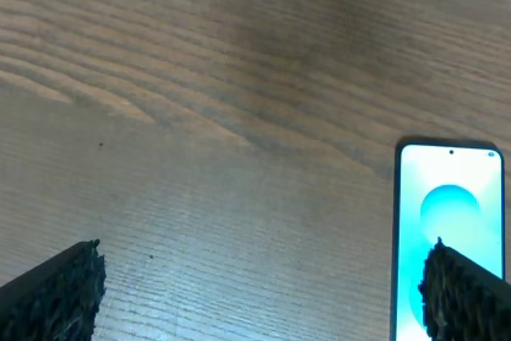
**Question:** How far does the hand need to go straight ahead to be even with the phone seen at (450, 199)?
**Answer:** Approximately 6 inches.

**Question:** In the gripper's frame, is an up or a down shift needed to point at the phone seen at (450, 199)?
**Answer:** It's down in the gripper's frame.

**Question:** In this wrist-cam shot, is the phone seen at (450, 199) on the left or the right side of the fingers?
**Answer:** The answer is right.

